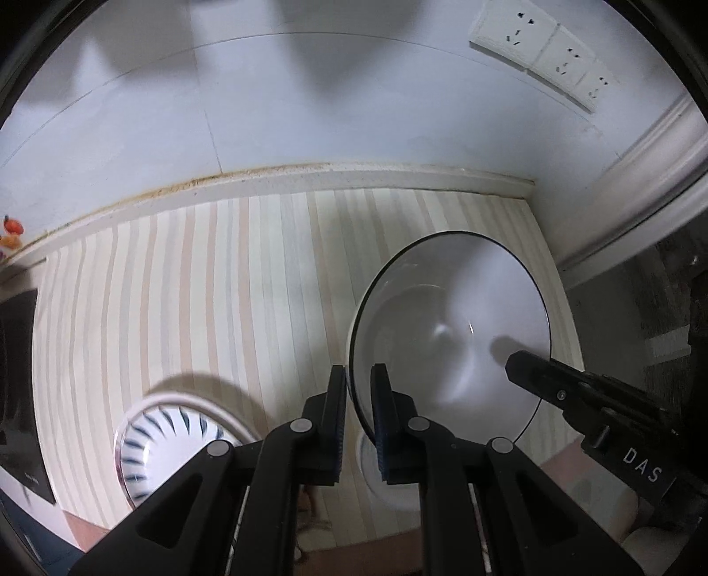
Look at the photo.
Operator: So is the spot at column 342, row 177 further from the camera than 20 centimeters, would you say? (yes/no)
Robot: yes
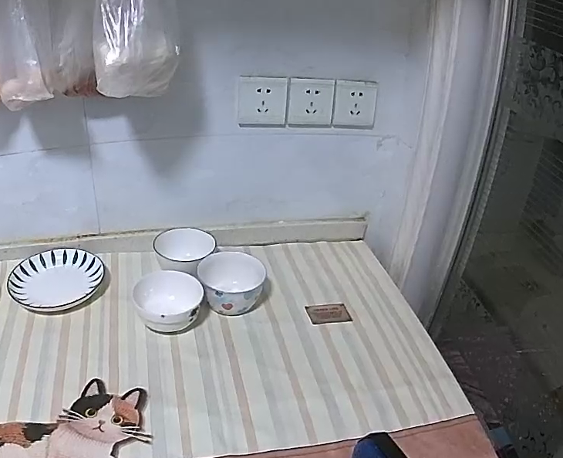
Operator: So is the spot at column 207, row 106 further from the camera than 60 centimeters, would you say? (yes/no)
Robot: yes
